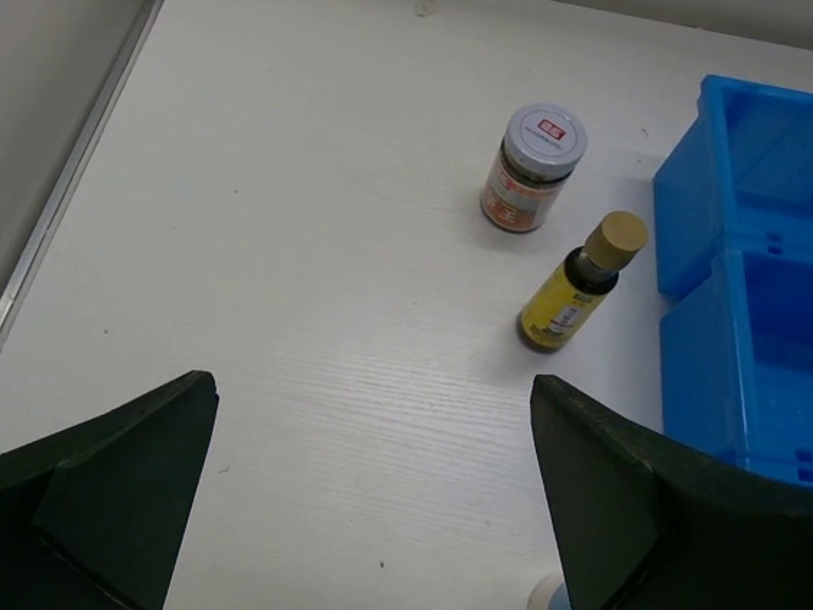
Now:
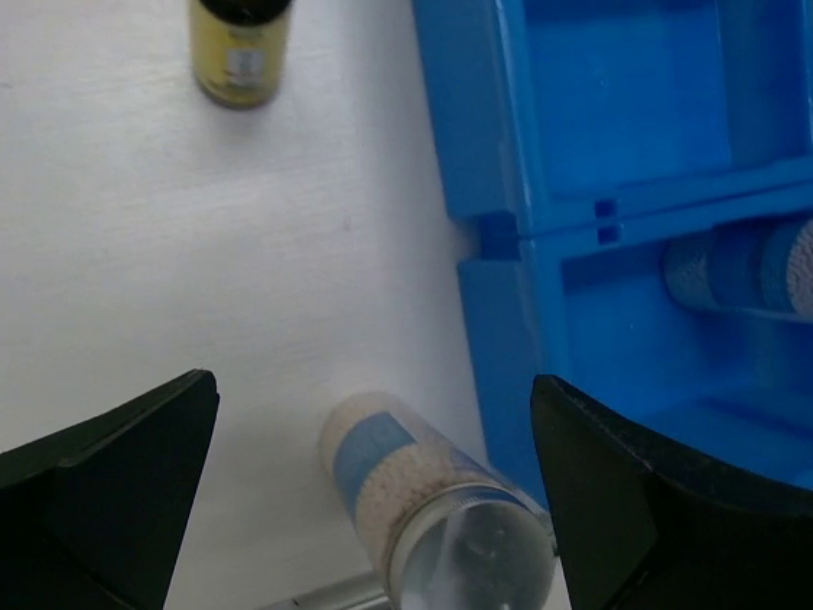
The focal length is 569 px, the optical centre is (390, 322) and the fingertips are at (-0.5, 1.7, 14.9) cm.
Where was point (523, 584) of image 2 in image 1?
out of view
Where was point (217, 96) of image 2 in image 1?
[530, 338]
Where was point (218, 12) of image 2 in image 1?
[573, 282]
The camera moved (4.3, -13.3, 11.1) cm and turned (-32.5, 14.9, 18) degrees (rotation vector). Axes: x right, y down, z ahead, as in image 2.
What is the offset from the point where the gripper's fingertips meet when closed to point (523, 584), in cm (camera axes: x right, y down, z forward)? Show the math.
Match in image 1: out of view, so can't triangulate
Depth by eye ≈ 19.0 cm
Right of the camera = (x - centre x) × depth / focal length = (523 - 390) × 19.0 / 569 = 4.4 cm
Down from the camera = (y - centre y) × depth / focal length = (584 - 322) × 19.0 / 569 = 8.7 cm
Offset = (right, down, depth) - fingertips = (4.4, 8.7, 19.0) - (-0.5, 1.7, 14.9) = (4.9, 7.0, 4.1) cm
Between the fingers? no
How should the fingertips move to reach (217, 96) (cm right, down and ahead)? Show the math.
Match in image 1: (530, 338)
Lens distortion: small
Corrected for the turn = (530, 338) rotated by (32.5, -14.9, -18) degrees = (329, -38)
Parallax in y = -38 - 96 = -134 px
Pixels from centre = -38 - 322 = -360 px
Depth = (focal length × move down - pixels from centre × move ahead) / parallax = (569 × (-13.3) - (-360) × 11.1) / (-134) = (-7567.7 - (-3996)) / (-134) = -3571.7 / (-134) = 26.7 cm
Right of the camera ≈ -8.2 cm
Down from the camera ≈ -10.7 cm
Offset = (right, down, depth) - fingertips = (-8.2, -10.7, 26.7) - (-0.5, 1.7, 14.9) = (-7.7, -12.4, 11.8) cm
Between the fingers? no
